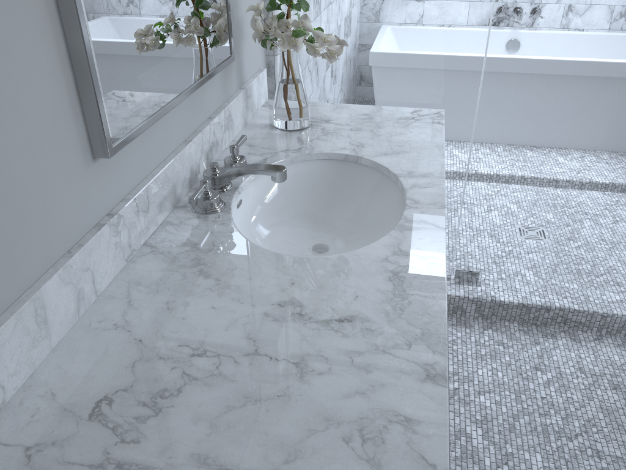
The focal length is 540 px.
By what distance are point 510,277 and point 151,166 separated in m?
3.10

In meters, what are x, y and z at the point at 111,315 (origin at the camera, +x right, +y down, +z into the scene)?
(-0.35, 0.14, 0.94)

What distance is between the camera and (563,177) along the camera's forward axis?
4.24 metres

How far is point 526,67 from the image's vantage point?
4.52 metres

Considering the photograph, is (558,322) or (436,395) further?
(558,322)

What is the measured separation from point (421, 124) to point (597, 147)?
138 inches

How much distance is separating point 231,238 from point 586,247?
3383 millimetres

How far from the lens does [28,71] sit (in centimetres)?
78

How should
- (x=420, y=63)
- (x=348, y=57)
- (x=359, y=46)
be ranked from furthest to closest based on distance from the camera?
(x=359, y=46), (x=348, y=57), (x=420, y=63)

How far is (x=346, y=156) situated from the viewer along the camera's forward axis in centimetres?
152

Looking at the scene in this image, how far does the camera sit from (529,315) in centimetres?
219

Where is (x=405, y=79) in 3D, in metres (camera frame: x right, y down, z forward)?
(0.85, -1.42, 4.96)

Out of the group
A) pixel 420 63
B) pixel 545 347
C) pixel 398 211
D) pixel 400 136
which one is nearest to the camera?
pixel 398 211

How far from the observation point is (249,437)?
2.37 feet

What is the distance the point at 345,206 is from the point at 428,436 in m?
0.84

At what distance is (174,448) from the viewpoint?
0.71m

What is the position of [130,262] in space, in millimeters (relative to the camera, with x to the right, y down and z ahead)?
(-362, 54, 1074)

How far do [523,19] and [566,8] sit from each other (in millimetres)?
376

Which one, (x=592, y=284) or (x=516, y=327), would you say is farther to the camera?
(x=592, y=284)

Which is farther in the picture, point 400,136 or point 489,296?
point 489,296

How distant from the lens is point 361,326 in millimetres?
909

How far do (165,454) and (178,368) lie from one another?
152mm

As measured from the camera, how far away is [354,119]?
1.76 m
